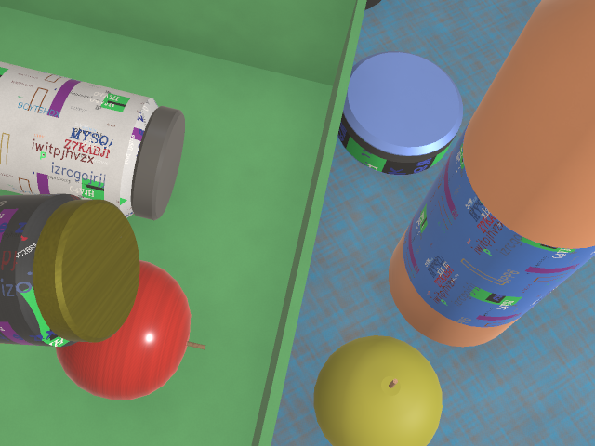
Operator: Check whether the distance from the camera to point (479, 281) exceeds 50 centimetres. Answer yes or no.
Robot: no
Operator: what depth is point (179, 259) at
Robot: 48.3 centimetres or so.
Operator: Seen from the camera, which is farther off, the can at (399, 113) or the jar at (13, 268)?
Robot: The can lies farther out.
Operator: depth from camera for point (346, 147)
Robot: Its depth is about 53.0 centimetres.
Operator: Does point (124, 65) sit beyond the 86 centimetres mark from the camera? Answer yes or no.
Robot: no
Operator: Point (273, 12) closer than 100 centimetres to the lens? Answer yes or no.
Robot: yes
